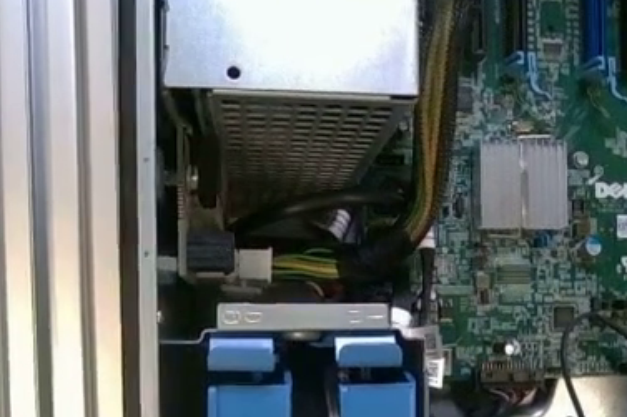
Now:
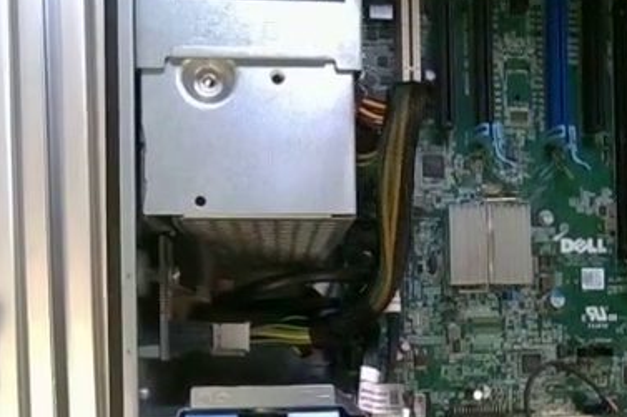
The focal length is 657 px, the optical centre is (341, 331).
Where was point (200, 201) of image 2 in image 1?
[233, 73]
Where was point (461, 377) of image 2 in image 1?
[489, 331]
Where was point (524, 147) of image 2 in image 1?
[558, 81]
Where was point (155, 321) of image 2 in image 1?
[172, 230]
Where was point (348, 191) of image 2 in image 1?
[409, 66]
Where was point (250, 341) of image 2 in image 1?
[272, 271]
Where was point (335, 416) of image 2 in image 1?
[390, 339]
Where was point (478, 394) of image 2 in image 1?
[509, 349]
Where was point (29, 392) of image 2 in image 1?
[6, 346]
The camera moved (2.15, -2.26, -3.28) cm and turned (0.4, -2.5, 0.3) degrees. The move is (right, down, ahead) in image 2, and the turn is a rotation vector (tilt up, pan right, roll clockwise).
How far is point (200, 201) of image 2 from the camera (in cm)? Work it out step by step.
Match in image 1: (233, 73)
Lens distortion: small
With the camera's turn undone = (233, 73) rotated by (-0.4, 2.5, -0.3) degrees = (261, 80)
Parallax in y = 80 - 201 = -121 px
Pixels from centre = 80 - 331 = -251 px
Depth = (focal length × move down - pixels from centre × move ahead) / parallax = (657 × (-2.26) - (-251) × (-3.28)) / (-121) = (-1484.82 - 823.28) / (-121) = -2308.1 / (-121) = 19.1 cm
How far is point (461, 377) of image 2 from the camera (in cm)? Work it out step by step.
Match in image 1: (489, 331)
Lens distortion: small
With the camera's turn undone = (489, 331) rotated by (-0.4, 2.5, -0.3) degrees = (519, 335)
Parallax in x = 519 - 461 = 58 px
Pixels from centre = 519 - 341 = 178 px
Depth = (focal length × move right - pixels from centre × move ahead) / parallax = (657 × 2.15 - 178 × (-3.28)) / 58 = (1412.55 - (-583.84)) / 58 = 1996.39 / 58 = 34.4 cm
